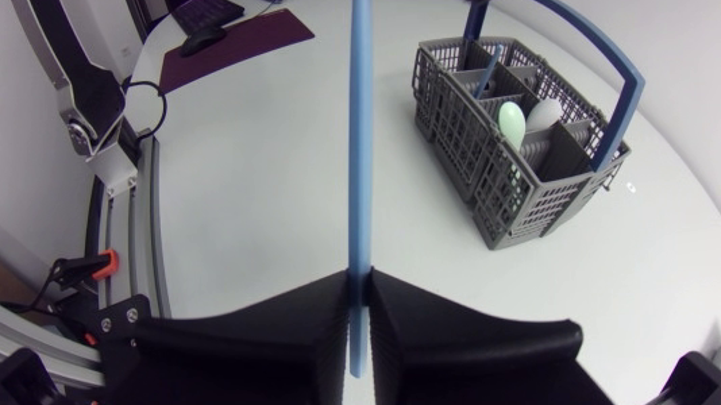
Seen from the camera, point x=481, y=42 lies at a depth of 32.4 centimeters.
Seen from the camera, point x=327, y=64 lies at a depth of 49.9 centimeters.
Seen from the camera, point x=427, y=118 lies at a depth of 35.3 centimeters.
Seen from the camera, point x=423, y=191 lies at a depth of 33.8 centimeters.
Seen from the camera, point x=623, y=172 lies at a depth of 34.6 centimeters.
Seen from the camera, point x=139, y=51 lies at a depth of 186.0 centimeters.
